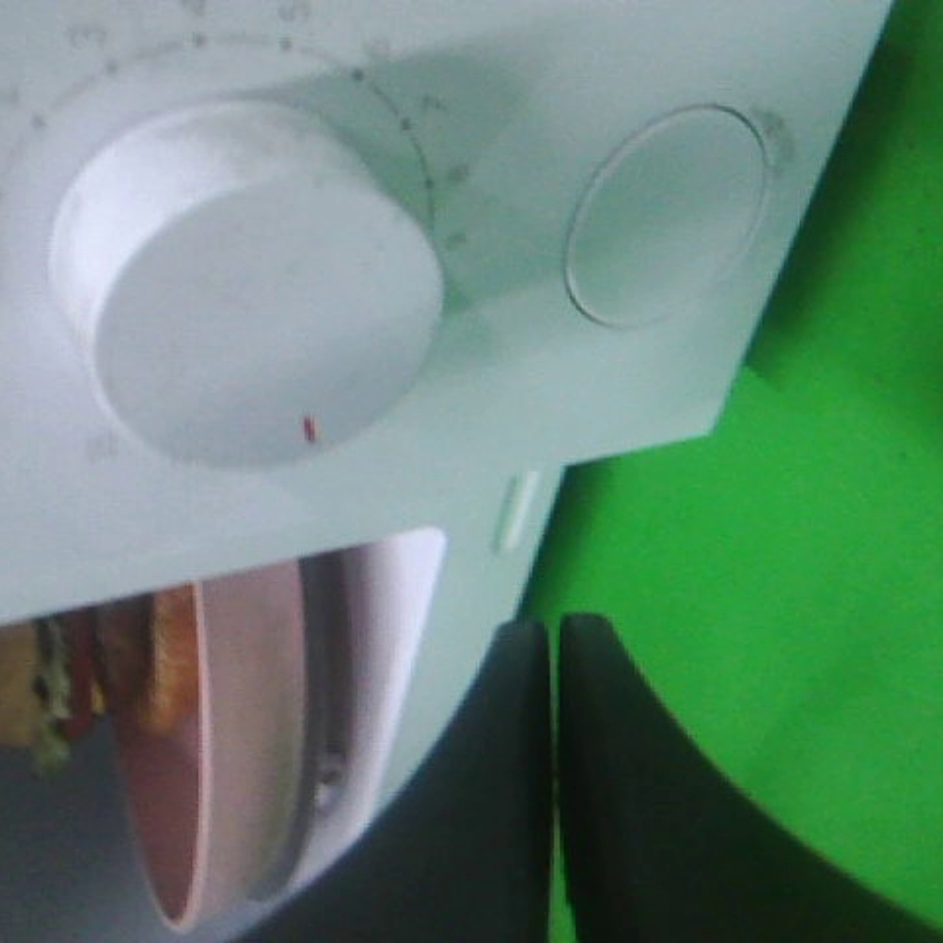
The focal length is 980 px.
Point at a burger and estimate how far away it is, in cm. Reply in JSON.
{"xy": [28, 686], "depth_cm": 29.8}
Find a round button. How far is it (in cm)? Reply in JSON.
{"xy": [246, 289], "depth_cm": 9.2}
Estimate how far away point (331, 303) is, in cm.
9.7
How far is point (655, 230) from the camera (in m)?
0.14
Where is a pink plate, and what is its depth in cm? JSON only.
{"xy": [211, 786], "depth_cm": 24.7}
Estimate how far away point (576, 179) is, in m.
0.12
